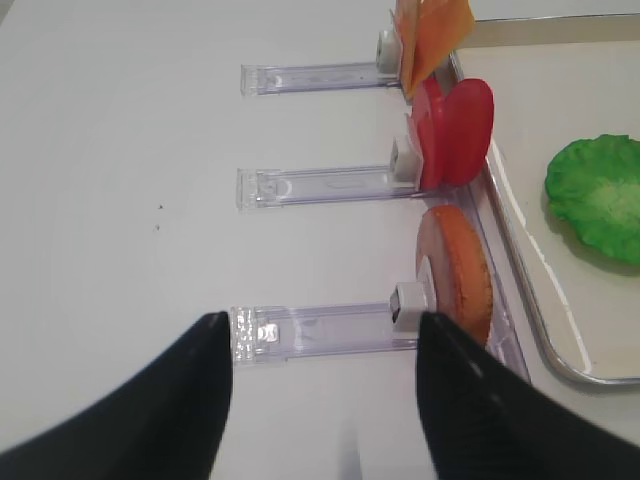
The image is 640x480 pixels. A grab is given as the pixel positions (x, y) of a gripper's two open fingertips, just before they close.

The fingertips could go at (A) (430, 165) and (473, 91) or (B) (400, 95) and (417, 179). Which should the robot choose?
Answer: A

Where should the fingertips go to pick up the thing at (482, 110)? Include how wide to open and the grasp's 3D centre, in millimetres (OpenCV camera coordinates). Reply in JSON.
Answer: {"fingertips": [[391, 109], [515, 128]], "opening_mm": 87, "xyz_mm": [93, -70, 351]}

